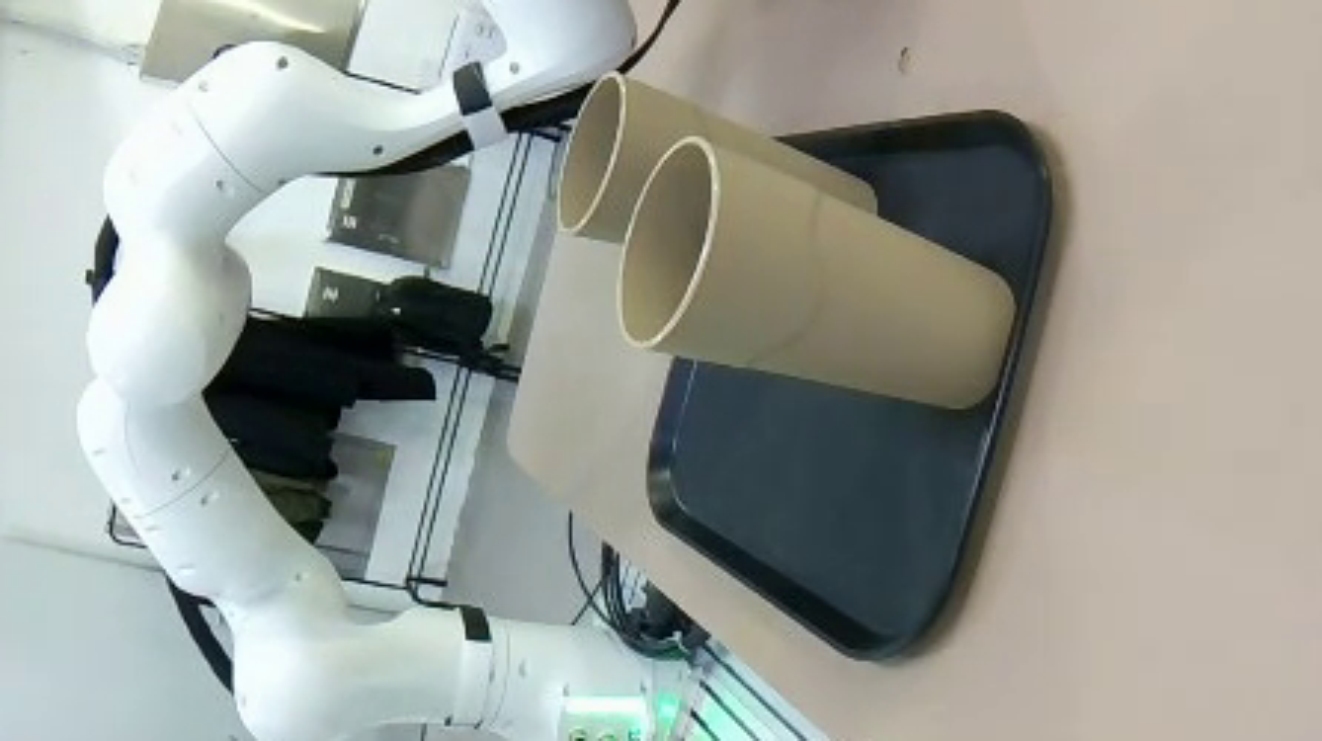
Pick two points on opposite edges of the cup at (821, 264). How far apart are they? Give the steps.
Physical span ≈ 7.3 cm
Edge pixels: (800, 373), (835, 196)
Span in the image = sqrt((835 - 800)^2 + (373 - 196)^2) = 180 px
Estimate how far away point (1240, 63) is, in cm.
32.2
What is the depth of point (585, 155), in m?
0.550
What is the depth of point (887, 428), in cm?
51.5
